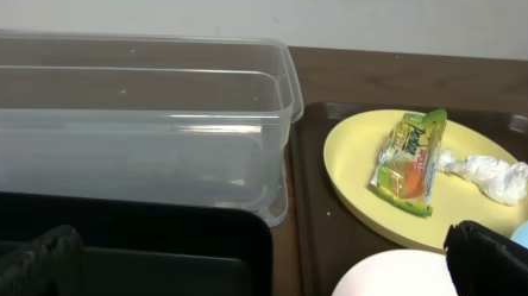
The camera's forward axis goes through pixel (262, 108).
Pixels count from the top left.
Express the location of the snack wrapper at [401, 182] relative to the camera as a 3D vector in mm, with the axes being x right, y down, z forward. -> 123, 66, 343
